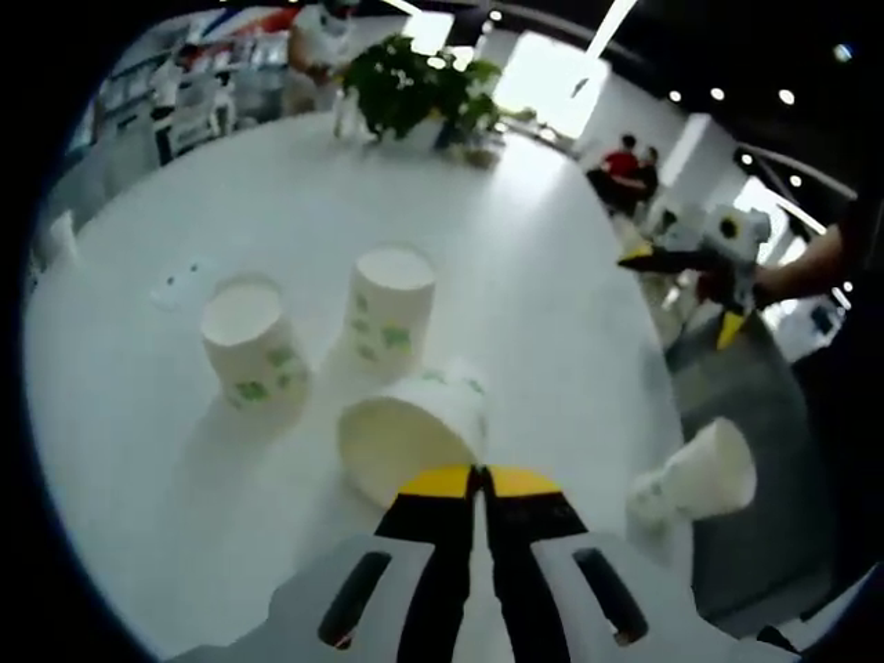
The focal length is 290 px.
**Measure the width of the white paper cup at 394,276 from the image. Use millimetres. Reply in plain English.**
Edge to edge, the white paper cup at 394,276 spans 52 mm.

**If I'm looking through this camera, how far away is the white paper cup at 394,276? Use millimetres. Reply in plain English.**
The depth of the white paper cup at 394,276 is 165 mm.

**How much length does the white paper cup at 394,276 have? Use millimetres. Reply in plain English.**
The physical length of the white paper cup at 394,276 comes to roughly 90 mm.

